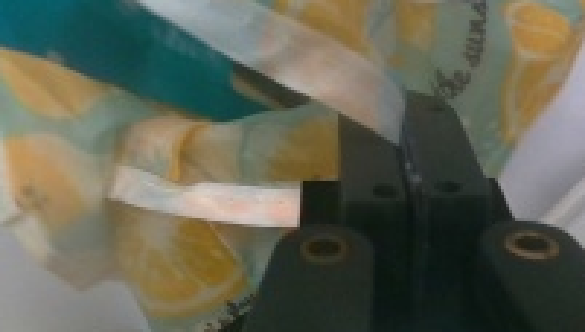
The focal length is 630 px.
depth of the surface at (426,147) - 0.090m
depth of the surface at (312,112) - 0.115m
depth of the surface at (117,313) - 0.329m
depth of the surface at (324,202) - 0.092m
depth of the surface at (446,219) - 0.079m
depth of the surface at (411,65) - 0.119m
